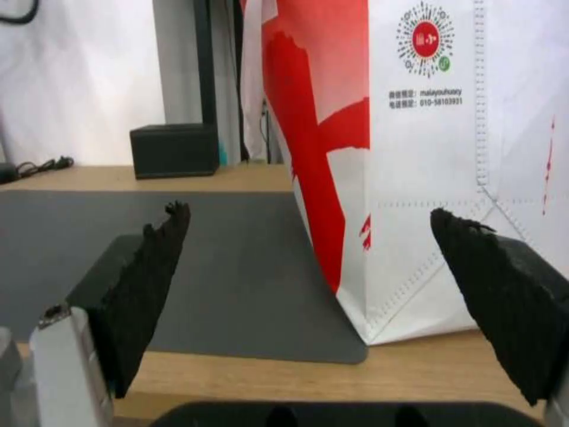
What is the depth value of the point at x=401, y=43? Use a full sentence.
From the lens, the point at x=401, y=43 is about 0.227 m away.
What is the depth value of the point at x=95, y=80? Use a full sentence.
From the lens, the point at x=95, y=80 is about 0.866 m away.
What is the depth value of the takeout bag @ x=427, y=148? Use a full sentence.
From the lens, the takeout bag @ x=427, y=148 is about 0.237 m away.
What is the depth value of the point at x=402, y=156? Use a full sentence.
From the lens, the point at x=402, y=156 is about 0.238 m away.
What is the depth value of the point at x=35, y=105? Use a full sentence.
From the lens, the point at x=35, y=105 is about 0.898 m away.
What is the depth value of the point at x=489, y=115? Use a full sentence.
From the lens, the point at x=489, y=115 is about 0.234 m away.
